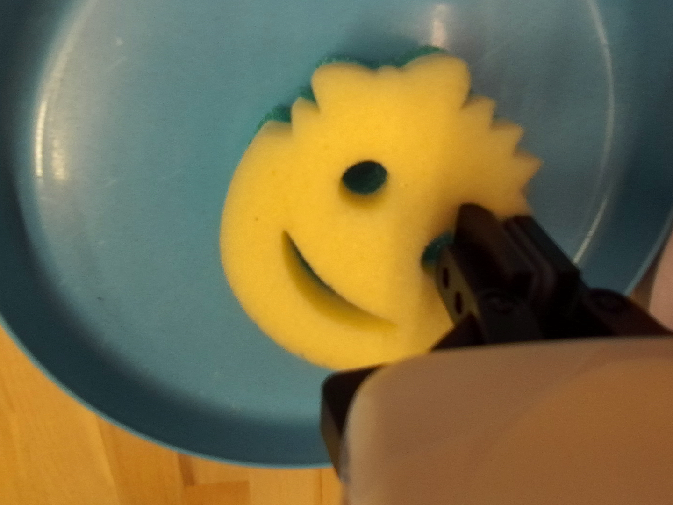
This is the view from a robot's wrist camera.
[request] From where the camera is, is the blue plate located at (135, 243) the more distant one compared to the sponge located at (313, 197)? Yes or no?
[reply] yes
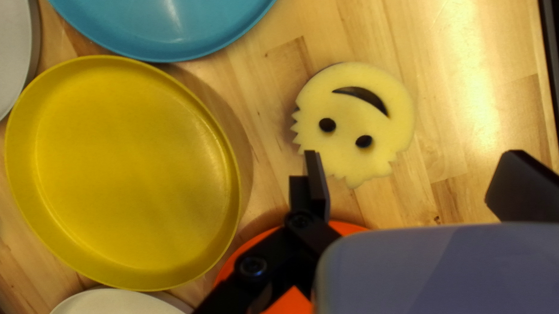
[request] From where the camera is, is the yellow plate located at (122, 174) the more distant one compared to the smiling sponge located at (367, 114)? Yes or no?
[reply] yes
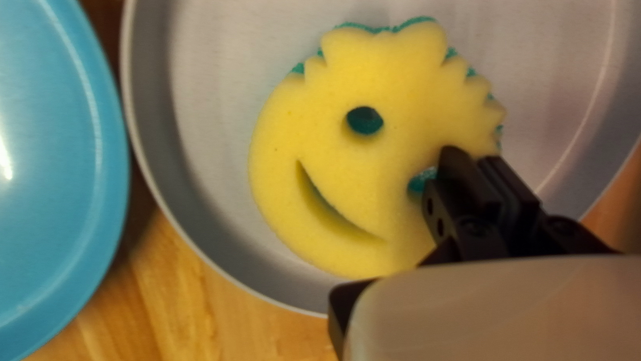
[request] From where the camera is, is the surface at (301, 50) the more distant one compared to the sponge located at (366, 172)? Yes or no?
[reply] yes
